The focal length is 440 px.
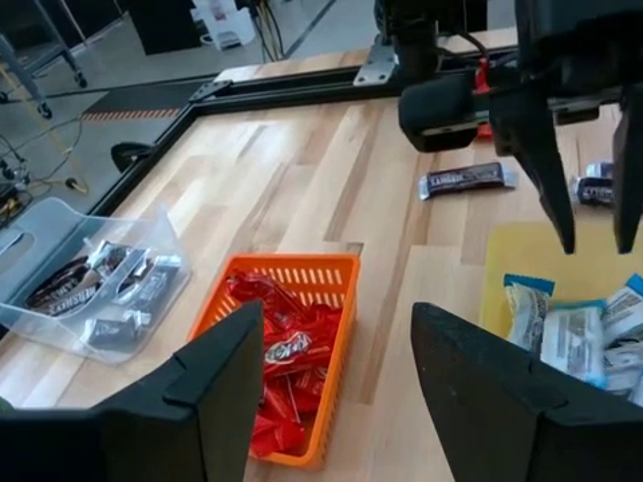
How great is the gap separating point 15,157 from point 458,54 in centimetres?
368.2

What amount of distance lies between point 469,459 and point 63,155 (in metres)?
3.688

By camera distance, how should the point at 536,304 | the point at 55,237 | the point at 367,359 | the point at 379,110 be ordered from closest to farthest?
the point at 536,304 < the point at 367,359 < the point at 55,237 < the point at 379,110

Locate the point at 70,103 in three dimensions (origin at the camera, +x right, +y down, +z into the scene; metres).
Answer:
(-2.378, -1.299, 3.974)

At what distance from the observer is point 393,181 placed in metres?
0.473

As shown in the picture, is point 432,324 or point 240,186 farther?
point 240,186

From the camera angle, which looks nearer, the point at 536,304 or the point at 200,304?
the point at 536,304

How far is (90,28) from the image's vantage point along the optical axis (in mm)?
5104

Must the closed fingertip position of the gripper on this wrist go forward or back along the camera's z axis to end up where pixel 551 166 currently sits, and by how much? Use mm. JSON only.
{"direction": "forward", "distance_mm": 119}

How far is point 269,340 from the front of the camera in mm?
298

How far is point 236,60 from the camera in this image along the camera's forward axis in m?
3.623

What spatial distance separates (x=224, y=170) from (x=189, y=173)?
2.27 inches

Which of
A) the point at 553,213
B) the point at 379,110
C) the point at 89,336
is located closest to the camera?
the point at 553,213

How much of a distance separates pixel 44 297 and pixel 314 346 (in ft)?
1.093

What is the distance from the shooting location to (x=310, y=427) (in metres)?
0.290

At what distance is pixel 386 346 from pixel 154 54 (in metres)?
4.953

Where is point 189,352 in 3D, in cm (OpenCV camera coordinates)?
(-2.3, 2.0, 7.5)

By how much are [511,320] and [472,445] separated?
0.235 meters

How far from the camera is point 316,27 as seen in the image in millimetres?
3623

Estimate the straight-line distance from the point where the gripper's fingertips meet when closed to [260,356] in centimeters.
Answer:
2.4

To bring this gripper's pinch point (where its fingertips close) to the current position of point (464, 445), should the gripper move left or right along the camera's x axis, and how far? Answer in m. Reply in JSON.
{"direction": "right", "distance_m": 0.022}

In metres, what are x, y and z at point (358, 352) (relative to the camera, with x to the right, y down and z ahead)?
(0.028, 0.085, 0.331)

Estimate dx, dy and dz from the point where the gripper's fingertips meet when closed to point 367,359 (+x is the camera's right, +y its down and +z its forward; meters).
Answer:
(0.030, 0.069, 0.216)

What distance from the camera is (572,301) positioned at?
12.33 inches

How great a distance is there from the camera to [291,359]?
0.287m

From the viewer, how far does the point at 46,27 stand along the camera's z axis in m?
4.000

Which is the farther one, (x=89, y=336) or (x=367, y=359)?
(x=89, y=336)
